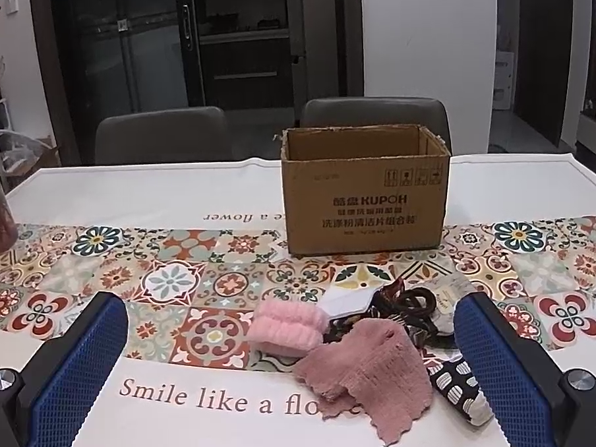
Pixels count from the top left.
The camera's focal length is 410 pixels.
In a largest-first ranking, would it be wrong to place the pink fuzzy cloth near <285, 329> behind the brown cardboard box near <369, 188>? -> no
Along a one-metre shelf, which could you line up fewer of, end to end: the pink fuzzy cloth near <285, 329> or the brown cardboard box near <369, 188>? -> the brown cardboard box
